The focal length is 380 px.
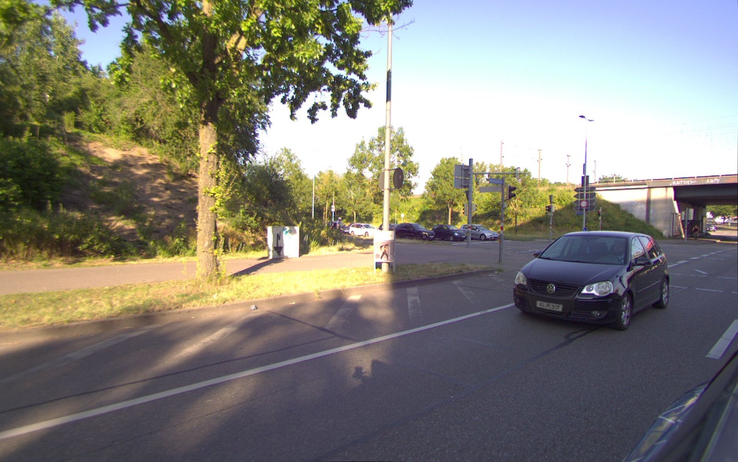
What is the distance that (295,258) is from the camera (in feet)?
44.7

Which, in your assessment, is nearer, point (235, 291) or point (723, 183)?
point (235, 291)

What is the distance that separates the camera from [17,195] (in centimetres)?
1141

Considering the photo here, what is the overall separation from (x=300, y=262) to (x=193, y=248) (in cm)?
463

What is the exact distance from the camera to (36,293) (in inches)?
279

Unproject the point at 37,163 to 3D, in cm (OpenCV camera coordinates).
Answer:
(-1061, -198, 1238)

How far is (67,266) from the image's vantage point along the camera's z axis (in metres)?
10.1

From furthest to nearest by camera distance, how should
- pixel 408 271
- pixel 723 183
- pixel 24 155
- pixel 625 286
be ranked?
pixel 723 183 > pixel 24 155 > pixel 408 271 > pixel 625 286

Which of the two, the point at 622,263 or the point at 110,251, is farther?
the point at 110,251

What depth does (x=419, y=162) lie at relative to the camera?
109 feet

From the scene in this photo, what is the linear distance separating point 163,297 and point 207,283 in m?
0.88

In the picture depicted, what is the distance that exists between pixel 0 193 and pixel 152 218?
403 centimetres

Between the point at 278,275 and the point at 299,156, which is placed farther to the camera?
the point at 299,156

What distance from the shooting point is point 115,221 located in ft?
46.3

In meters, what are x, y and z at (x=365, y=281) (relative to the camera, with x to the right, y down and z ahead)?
(0.03, 1.25, 9.13)

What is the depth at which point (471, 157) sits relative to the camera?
27.1 m

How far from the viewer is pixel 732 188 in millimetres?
43081

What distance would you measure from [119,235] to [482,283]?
10.9 metres

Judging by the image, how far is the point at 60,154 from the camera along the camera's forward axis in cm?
1586

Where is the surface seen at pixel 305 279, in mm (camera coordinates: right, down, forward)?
(-1405, 1218, 9086)

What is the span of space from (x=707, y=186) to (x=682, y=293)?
49.5m

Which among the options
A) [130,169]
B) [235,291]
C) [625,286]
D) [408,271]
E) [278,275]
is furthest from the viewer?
[130,169]

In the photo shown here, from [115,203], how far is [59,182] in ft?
5.86
